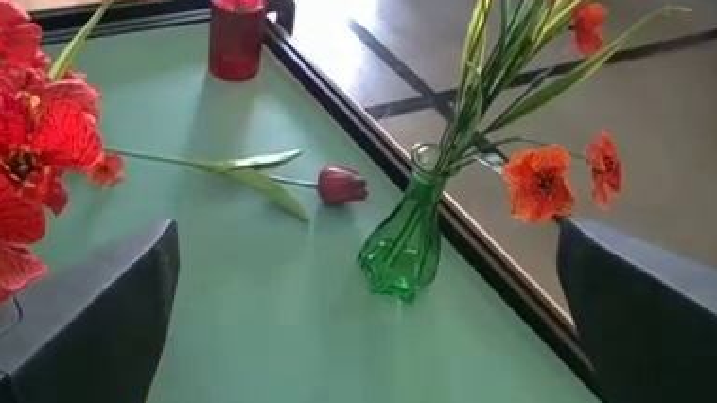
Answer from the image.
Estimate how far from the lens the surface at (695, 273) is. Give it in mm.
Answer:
85 mm
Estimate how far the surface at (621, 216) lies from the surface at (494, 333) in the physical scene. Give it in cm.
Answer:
167.3 cm
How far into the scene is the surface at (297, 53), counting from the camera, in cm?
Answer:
72.4 cm
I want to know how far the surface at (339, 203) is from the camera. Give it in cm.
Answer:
56.0 cm
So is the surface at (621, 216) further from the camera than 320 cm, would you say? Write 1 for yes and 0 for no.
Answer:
0
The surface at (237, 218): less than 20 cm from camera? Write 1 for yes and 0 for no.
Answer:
0
